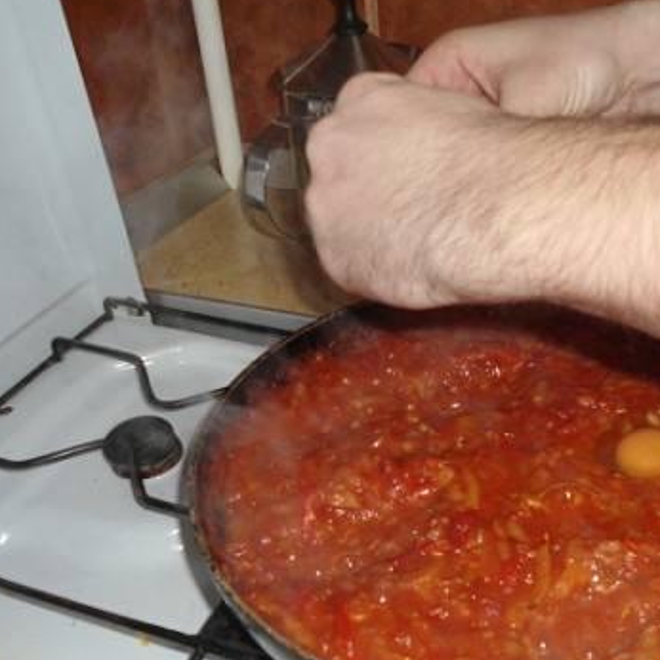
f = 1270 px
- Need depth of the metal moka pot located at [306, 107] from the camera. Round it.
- 77 centimetres
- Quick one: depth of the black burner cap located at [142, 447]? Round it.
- 68 centimetres
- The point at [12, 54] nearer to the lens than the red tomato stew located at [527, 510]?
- No
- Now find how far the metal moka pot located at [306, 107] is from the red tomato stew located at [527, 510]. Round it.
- 31 centimetres
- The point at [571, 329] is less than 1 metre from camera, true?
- Yes
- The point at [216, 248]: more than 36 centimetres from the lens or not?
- Yes
